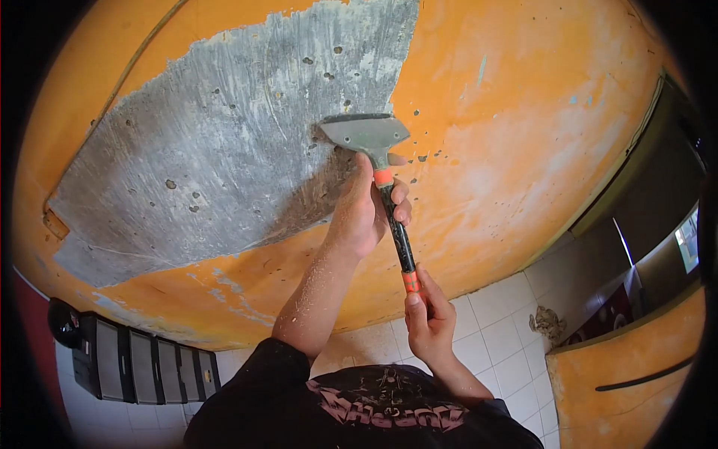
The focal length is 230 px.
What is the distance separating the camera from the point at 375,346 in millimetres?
1432

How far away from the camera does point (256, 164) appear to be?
264mm

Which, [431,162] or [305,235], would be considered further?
[305,235]

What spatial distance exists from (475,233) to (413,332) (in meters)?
0.49

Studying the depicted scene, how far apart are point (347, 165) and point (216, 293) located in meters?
0.54

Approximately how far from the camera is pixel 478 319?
1464 mm

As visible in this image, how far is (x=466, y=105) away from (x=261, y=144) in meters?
0.27

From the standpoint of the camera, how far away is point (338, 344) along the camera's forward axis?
4.602 ft

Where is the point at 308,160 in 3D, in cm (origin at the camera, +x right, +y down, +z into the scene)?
(-7.3, -9.5, 28.5)

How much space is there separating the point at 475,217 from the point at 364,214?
0.43m

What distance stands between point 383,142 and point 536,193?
59.3 centimetres

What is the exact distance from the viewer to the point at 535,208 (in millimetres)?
652

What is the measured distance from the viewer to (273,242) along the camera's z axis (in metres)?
0.42

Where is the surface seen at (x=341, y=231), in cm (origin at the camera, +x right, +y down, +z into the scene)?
(-2.6, -0.2, 26.9)

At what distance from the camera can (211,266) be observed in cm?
42.8

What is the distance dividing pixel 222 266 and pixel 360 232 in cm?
36.5

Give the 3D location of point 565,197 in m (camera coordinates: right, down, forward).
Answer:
(0.831, -0.147, 0.670)

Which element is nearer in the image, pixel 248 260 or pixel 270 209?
pixel 270 209

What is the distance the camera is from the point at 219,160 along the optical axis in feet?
0.78

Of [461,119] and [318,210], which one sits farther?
[318,210]

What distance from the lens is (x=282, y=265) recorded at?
0.51m
